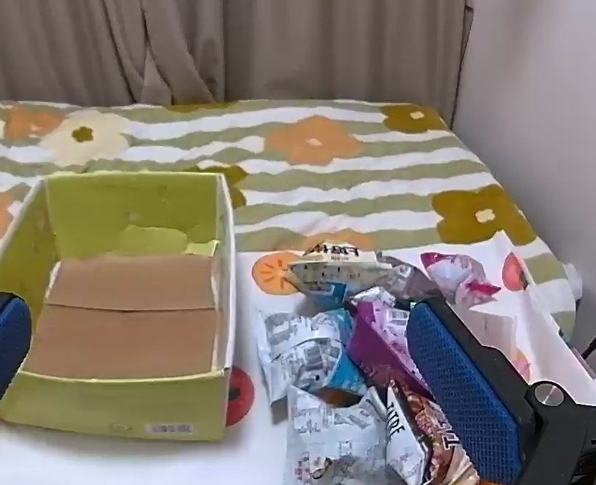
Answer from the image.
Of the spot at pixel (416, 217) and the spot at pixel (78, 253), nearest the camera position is the spot at pixel (78, 253).
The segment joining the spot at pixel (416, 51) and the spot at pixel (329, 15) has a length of 0.390 m.
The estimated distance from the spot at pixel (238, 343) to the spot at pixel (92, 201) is 0.301 m.
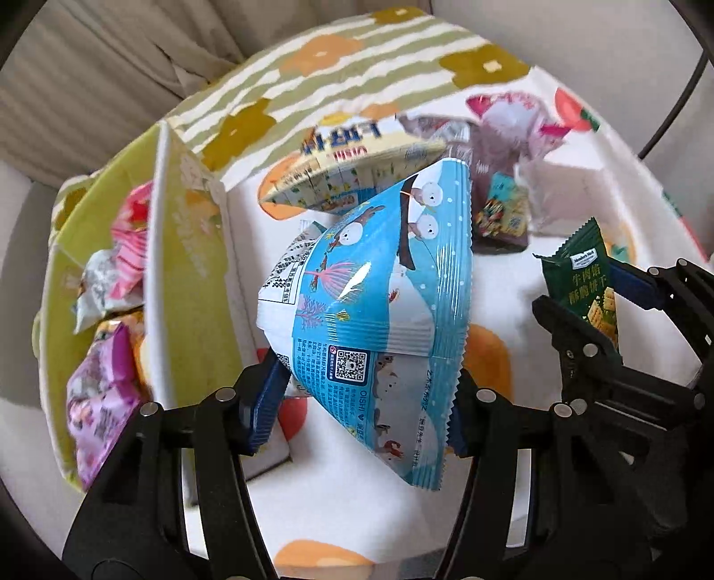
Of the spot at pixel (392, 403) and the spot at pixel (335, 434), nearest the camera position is the spot at pixel (392, 403).
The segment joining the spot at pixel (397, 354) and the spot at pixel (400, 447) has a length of 0.035 m.
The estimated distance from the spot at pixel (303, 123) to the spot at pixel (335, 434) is 0.711 m.
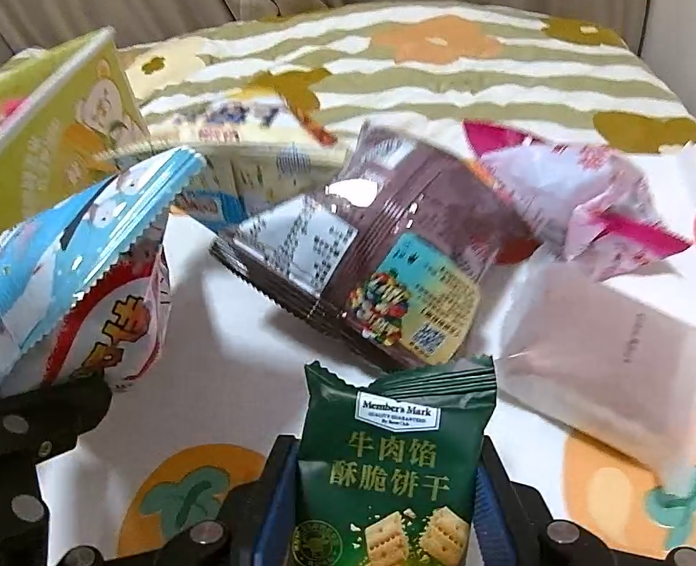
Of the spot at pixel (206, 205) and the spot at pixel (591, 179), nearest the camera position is the spot at pixel (591, 179).
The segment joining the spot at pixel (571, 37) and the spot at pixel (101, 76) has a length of 1.075 m.
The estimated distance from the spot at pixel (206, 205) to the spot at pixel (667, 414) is 0.247 m.
